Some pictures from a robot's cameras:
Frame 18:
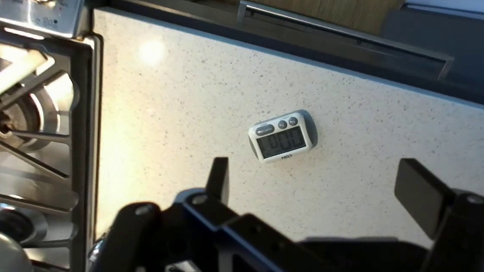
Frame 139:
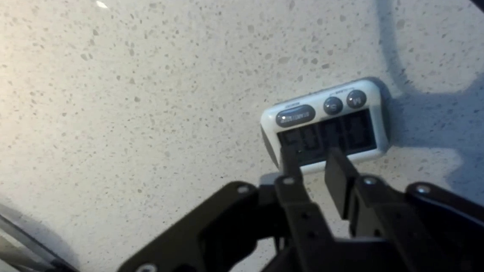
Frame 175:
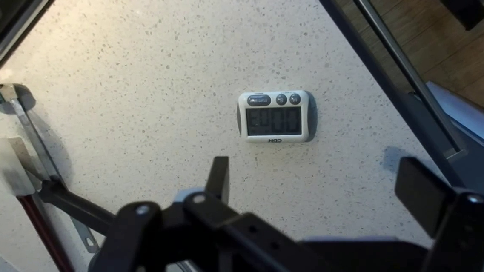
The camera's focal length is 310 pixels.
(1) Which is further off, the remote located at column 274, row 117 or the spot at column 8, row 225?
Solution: The spot at column 8, row 225
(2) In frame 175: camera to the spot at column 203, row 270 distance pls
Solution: Roughly 11.1 cm
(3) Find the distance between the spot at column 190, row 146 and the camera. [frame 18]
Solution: Roughly 46.9 cm
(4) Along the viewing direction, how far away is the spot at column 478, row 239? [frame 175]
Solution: Roughly 8.6 cm
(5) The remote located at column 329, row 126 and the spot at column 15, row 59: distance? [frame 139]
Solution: Roughly 22.1 cm
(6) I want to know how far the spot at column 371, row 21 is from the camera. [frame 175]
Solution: Roughly 37.8 cm
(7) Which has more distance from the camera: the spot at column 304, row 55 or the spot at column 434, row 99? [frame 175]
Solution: The spot at column 434, row 99
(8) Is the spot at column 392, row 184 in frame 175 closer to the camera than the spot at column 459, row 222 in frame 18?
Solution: No
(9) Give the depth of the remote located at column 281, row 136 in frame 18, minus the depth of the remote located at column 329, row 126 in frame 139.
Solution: 22.5 cm
